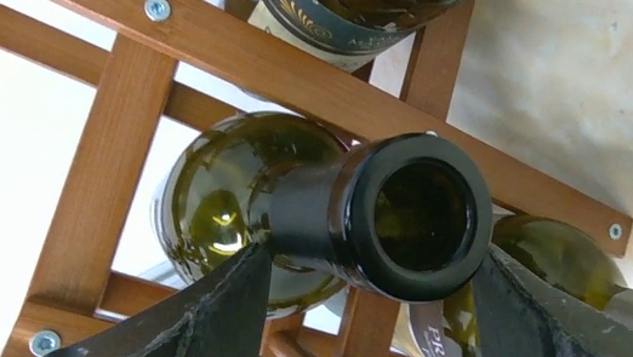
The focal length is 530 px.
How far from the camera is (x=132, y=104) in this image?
6.79 inches

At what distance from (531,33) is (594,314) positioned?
0.598 ft

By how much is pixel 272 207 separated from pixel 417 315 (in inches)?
3.97

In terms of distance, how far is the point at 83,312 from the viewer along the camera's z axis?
0.162m

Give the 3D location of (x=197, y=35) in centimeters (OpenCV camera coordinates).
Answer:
(-3.7, -4.5, 17.2)

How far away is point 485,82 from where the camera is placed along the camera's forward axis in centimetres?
28.3

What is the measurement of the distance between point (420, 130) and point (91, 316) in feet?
0.410

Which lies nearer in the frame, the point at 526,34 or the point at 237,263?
the point at 237,263

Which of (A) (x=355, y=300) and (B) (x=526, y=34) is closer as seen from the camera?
(A) (x=355, y=300)

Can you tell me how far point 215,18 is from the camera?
17.3 centimetres

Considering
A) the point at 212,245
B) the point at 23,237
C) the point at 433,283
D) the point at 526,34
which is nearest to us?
the point at 433,283

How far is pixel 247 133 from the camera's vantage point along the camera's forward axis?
16.7cm

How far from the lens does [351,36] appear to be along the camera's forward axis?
18.2 cm

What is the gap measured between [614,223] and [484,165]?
0.077 m

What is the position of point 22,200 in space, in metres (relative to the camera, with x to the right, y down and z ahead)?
(-0.221, 0.017, 0.417)

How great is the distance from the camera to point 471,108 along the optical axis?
1.002 ft

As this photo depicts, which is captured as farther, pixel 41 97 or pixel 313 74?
pixel 41 97

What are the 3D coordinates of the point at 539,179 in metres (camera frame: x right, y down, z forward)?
(0.093, 0.000, 0.211)

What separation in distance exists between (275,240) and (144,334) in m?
0.054

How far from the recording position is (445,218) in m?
0.108

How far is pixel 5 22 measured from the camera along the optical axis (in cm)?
26.5

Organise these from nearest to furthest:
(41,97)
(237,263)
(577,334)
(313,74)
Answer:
(577,334)
(237,263)
(313,74)
(41,97)

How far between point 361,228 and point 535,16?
18.5 cm
